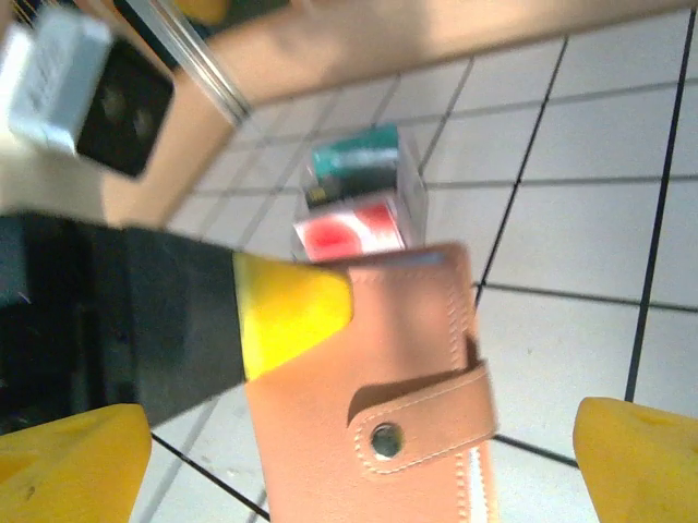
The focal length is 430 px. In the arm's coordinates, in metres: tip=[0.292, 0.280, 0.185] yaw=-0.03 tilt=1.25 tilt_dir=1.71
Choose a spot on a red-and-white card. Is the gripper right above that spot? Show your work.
Red-and-white card: at (352, 227)
Spot straight below the gripper: (445, 491)
Error right in the picture: about -0.066 m
Error up in the picture: about 0.223 m
Picture right, in the arm's axes = (cos(yaw), sin(yaw)) = (cos(-0.03), sin(-0.03)) = (1.000, -0.030)
Picture up, in the arm's axes = (-sin(yaw), cos(yaw)) = (0.030, 1.000)
Move = error right * picture right + error up * picture up = -0.066 * (1.000, -0.030) + 0.223 * (0.030, 1.000) = (-0.059, 0.225) m
Target = tip + move = (0.292, 0.280) + (-0.059, 0.225) = (0.233, 0.505) m
Distance to move = sqrt((-0.059)^2 + 0.225^2) = 0.233 m
Lined up (within 0.02 m)? 0.233 >= 0.02, so no
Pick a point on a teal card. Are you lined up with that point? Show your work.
Teal card: at (353, 161)
Spot straight below the gripper: (445, 491)
Error right in the picture: about -0.054 m
Error up in the picture: about 0.286 m
Picture right, in the arm's axes = (cos(yaw), sin(yaw)) = (cos(-0.03), sin(-0.03)) = (1.000, -0.030)
Picture up, in the arm's axes = (-sin(yaw), cos(yaw)) = (0.030, 1.000)
Move = error right * picture right + error up * picture up = -0.054 * (1.000, -0.030) + 0.286 * (0.030, 1.000) = (-0.045, 0.288) m
Target = tip + move = (0.292, 0.280) + (-0.045, 0.288) = (0.247, 0.568) m
Distance to move = sqrt((-0.045)^2 + 0.288^2) = 0.291 m
Lined up (within 0.02 m)? 0.291 >= 0.02, so no
